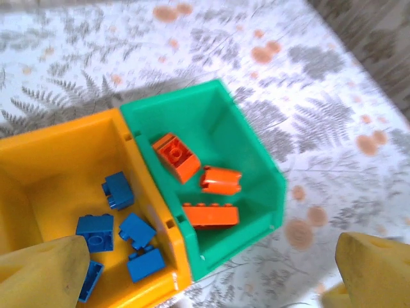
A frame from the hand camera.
The gripper's remaining advance to be level with the yellow-orange bin near column 58, row 166 is 0.16 m.
To be level with the green bin near column 257, row 154, the gripper must still advance 0.17 m.
With the gripper as reference, the green bin near column 257, row 154 sits to the right.
To be in line with the yellow-orange bin near column 58, row 166, the fingertips should slide 0.16 m left.
